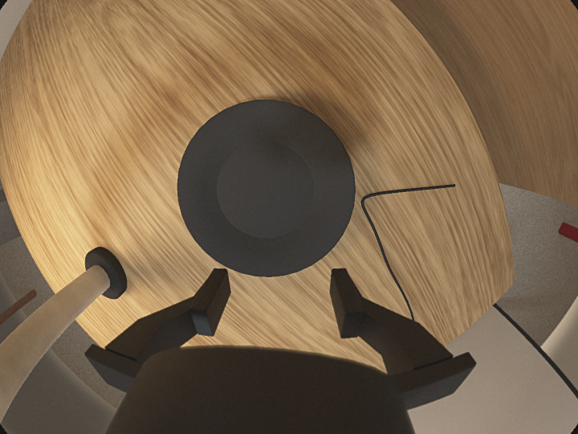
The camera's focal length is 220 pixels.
* **sideways and up-down gripper shift to the spot at pixel (274, 64) (mm):** left 12 and up 159
* **wrist frame vert delta from the gripper axis to the plate at (266, 188) (mm):** up 22
* **approach-axis distance from the fingertips to the plate at (266, 188) (mm):** 141
* **finger-to-spot at pixel (291, 119) gap (mm):** 159
* **pre-approach fingertip alignment for the spot at pixel (289, 134) (mm):** right 4 and up 78
* **the plate at (266, 188) L/R of the gripper:** left
